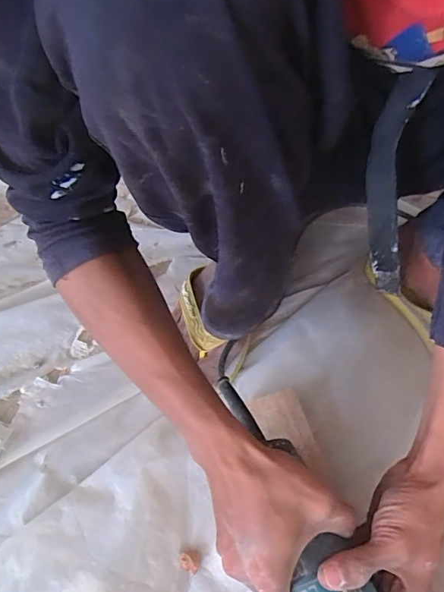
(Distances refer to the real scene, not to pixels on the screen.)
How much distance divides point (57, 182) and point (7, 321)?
0.933 ft

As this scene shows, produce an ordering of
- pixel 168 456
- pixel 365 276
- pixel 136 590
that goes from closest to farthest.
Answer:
1. pixel 136 590
2. pixel 168 456
3. pixel 365 276

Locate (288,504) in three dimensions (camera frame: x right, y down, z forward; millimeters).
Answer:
(43, 137, 284)

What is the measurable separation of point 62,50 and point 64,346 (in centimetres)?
36.2

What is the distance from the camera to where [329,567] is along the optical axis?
0.904 ft

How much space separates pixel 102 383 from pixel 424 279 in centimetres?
35.8

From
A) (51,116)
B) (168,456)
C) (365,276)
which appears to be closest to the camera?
(51,116)

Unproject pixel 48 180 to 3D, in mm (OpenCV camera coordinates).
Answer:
(-108, -71, 284)

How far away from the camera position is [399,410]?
1.443 ft

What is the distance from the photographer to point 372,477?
39.2cm

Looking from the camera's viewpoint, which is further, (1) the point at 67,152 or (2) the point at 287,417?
(2) the point at 287,417

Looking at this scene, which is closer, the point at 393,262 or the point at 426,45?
the point at 426,45

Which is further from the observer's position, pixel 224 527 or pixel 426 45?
pixel 224 527

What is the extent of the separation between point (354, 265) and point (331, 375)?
0.16 m

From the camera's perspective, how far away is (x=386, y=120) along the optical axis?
358 mm

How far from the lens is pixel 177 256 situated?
1.886 feet

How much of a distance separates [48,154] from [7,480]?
0.32 metres

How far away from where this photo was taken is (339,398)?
446 millimetres

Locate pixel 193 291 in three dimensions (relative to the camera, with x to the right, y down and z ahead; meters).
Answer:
(-0.031, -0.004, 0.490)

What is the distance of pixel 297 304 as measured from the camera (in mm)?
523

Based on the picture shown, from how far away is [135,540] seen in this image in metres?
0.38

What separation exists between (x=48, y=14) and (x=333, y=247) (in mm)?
453

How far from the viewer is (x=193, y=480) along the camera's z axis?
0.41 m
